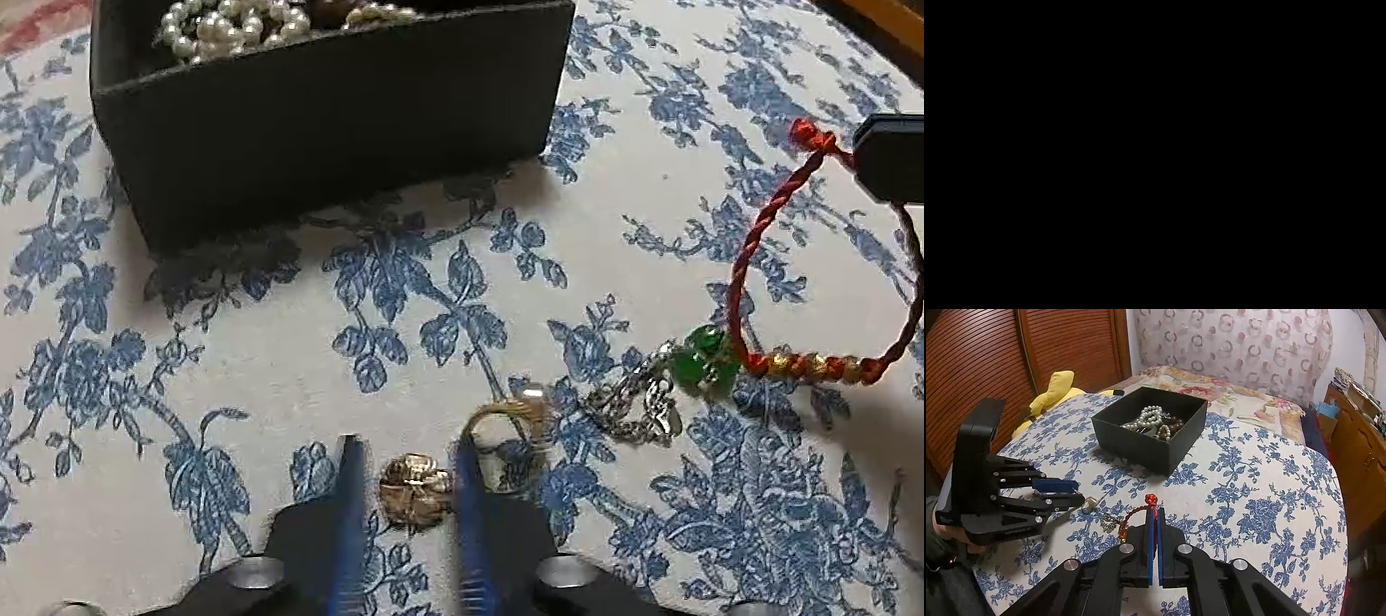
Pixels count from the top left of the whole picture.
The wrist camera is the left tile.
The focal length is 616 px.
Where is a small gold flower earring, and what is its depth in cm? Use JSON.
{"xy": [414, 492], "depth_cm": 12.5}
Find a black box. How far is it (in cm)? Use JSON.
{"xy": [353, 142], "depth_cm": 16.1}
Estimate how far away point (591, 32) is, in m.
0.253
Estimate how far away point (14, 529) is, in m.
0.116
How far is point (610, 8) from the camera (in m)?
0.271
